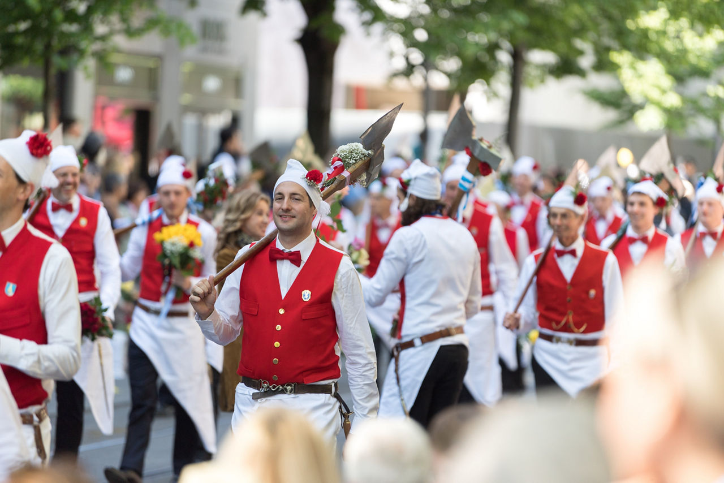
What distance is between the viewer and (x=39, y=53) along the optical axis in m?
24.8

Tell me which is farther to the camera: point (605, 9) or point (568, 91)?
point (568, 91)

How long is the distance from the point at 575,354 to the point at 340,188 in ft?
14.8

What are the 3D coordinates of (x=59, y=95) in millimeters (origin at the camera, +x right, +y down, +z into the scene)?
(-5559, -2683, 36906)

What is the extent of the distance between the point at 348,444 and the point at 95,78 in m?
34.0

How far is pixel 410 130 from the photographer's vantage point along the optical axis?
50.4 meters

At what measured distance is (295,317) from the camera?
960cm

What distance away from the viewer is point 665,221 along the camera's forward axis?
66.4ft

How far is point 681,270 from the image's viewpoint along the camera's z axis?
14234 millimetres

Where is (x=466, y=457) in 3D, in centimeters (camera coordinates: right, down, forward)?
(22, 46, 433)

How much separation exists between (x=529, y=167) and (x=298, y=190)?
717 inches

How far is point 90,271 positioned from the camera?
1454 cm

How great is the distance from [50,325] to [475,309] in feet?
21.1

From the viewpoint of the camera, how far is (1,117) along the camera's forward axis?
34.8 meters

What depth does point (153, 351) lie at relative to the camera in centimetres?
1461

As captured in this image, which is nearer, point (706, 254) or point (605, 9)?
point (706, 254)

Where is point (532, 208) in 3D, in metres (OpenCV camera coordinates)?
(2.26, -0.43, 26.59)

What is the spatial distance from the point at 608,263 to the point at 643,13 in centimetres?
2208

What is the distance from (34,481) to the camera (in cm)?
452

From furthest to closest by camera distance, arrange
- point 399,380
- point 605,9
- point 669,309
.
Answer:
point 605,9
point 399,380
point 669,309

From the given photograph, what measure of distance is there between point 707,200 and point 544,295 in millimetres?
2976

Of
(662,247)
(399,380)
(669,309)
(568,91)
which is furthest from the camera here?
(568,91)

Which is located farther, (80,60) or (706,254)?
(80,60)
